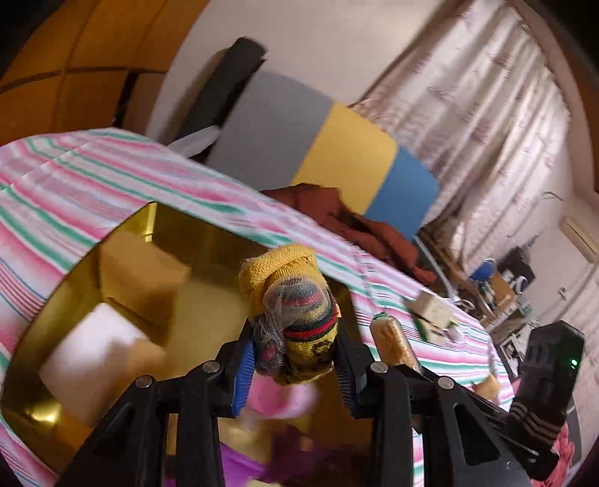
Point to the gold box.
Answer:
(187, 232)

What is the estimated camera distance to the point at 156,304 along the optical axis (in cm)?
16.8

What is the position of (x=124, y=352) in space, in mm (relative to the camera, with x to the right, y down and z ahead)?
(-129, 69, 130)

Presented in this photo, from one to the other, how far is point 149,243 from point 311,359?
177mm

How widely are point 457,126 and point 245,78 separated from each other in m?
1.185

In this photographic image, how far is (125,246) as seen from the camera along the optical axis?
161 millimetres

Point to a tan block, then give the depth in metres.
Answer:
[139,277], 0.156 metres

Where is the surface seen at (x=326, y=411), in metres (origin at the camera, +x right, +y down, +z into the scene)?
(0.032, 0.152, 0.196)

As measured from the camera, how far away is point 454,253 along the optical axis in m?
1.254

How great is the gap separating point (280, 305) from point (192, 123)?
43.07 inches

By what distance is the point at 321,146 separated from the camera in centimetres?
89.6

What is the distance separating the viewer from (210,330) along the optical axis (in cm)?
20.9

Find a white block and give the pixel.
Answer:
(94, 356)

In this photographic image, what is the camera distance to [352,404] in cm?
6.6

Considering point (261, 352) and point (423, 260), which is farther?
point (423, 260)

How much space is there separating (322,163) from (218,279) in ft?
2.724

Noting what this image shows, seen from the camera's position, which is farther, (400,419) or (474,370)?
(474,370)

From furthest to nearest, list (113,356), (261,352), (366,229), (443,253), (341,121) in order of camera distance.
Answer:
(443,253) > (341,121) > (366,229) > (113,356) > (261,352)

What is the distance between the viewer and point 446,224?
4.281 ft

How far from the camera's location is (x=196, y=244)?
0.852 feet
